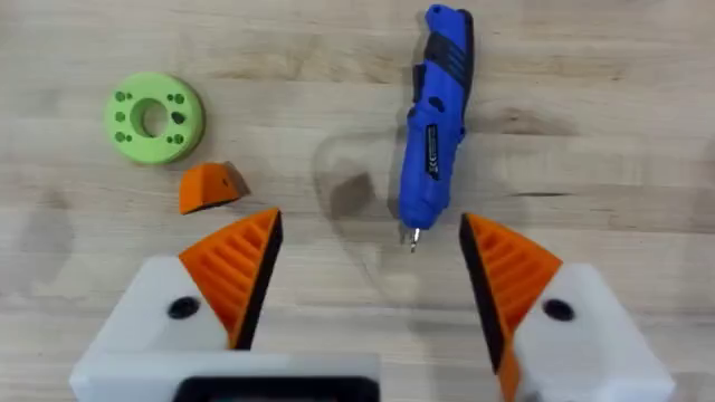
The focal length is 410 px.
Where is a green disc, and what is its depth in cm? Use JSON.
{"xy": [150, 88], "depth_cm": 39.0}
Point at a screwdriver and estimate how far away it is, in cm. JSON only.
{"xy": [442, 73], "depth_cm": 36.5}
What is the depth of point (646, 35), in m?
0.394
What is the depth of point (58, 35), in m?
0.410
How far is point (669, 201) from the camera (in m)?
0.404
